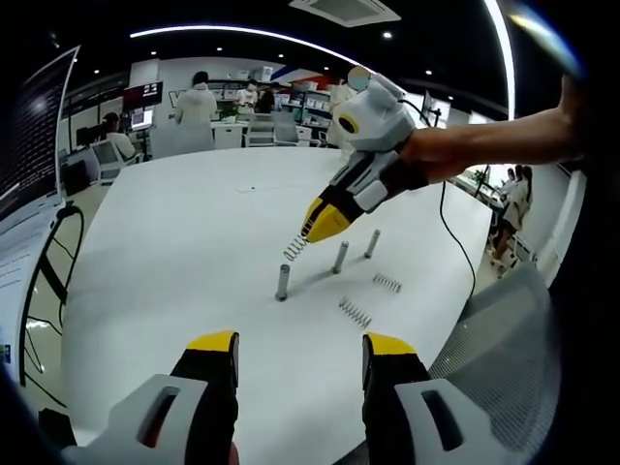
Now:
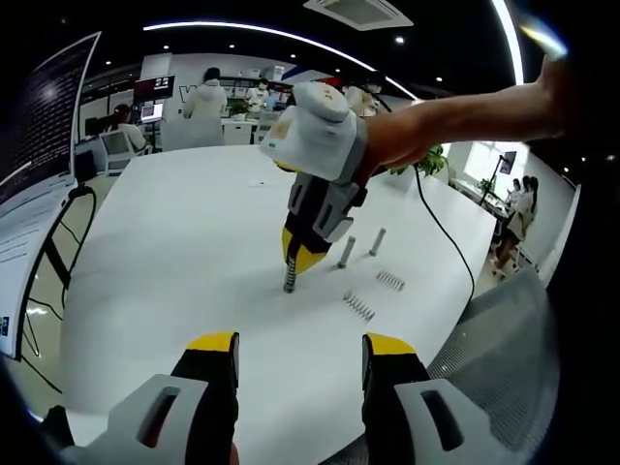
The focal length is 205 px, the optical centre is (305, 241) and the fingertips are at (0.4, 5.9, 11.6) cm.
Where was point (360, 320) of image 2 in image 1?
[357, 326]
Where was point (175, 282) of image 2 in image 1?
[171, 294]
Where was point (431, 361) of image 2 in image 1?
[433, 362]
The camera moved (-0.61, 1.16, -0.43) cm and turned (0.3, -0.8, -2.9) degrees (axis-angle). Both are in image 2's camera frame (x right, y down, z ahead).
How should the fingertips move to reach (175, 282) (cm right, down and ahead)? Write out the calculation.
Match in image 1: (171, 294)
Lens distortion: too large to triangulate
Estimated depth ≈ 24.7 cm
Right of the camera ≈ -18.5 cm
Down from the camera ≈ 5.9 cm
From the fingertips = (right, down, depth) − fingertips = (-18.5, 5.9, 24.7) − (0.4, 5.9, 11.6) = (-18.9, 0.0, 13.1) cm
Would the fingertips close on that exact spot? no
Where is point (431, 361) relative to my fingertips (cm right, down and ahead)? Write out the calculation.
Match in image 1: (433, 362)
Lens distortion: too large to triangulate
Estimated depth ≈ 21.0 cm
Right of the camera ≈ 17.8 cm
Down from the camera ≈ 16.9 cm
From the fingertips = (right, down, depth) − fingertips = (17.8, 16.9, 21.0) − (0.4, 5.9, 11.6) = (17.4, 11.0, 9.4) cm
Would the fingertips close on that exact spot? no
